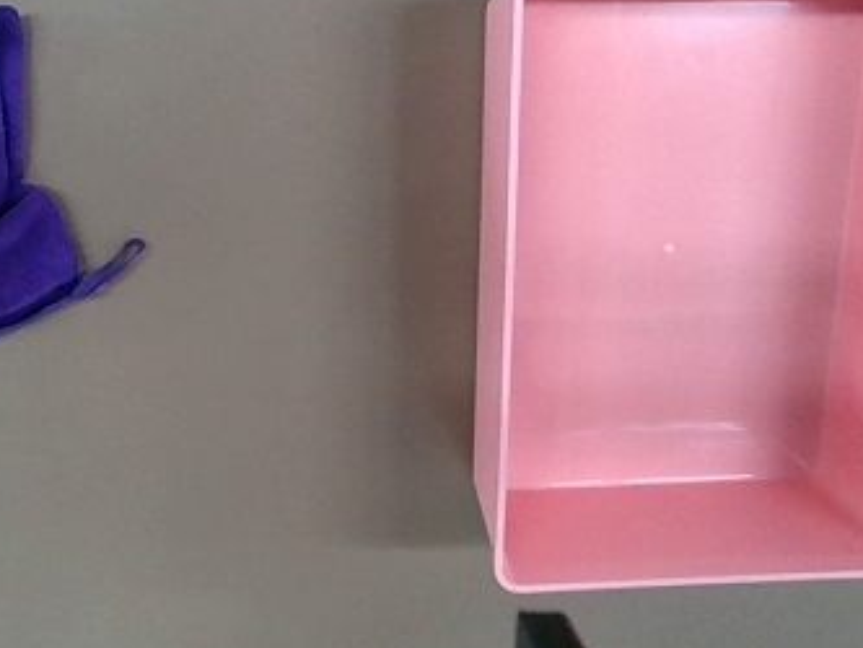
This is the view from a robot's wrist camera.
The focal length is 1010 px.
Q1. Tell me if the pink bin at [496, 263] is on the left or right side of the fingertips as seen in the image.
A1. Right.

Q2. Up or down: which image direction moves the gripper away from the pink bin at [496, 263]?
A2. Down.

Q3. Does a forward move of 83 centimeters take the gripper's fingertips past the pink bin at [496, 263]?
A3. Yes.

